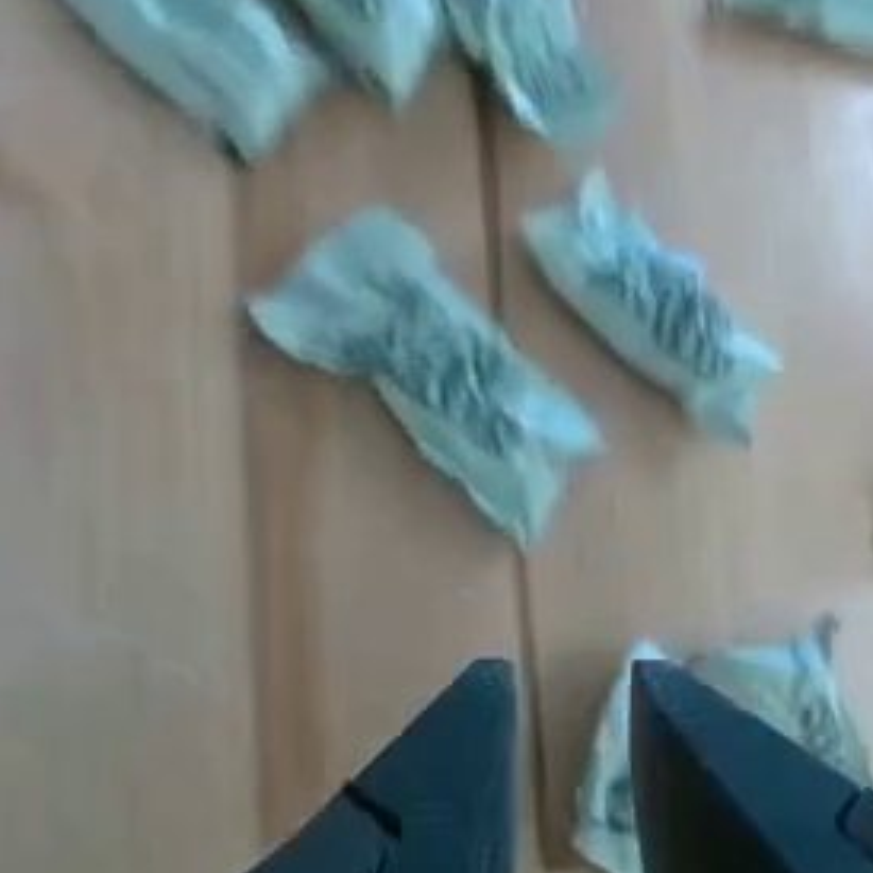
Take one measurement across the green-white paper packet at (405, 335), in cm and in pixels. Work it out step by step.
Real size: about 5.4 cm
Edges: (307, 255), (569, 469)
Size in pixels = sqrt((569 - 307)^2 + (469 - 255)^2) = 338 px
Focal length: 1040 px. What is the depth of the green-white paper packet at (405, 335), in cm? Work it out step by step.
Distance from the camera = focal length * real size / size in pixels = 1040 * 5.4 / 338 = 16.6 cm
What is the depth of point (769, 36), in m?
0.220
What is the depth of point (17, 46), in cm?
15.3
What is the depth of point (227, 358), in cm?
15.7
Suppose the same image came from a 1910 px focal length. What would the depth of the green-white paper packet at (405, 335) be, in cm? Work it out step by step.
Distance from the camera = focal length * real size / size in pixels = 1910 * 5.4 / 338 = 30.5 cm
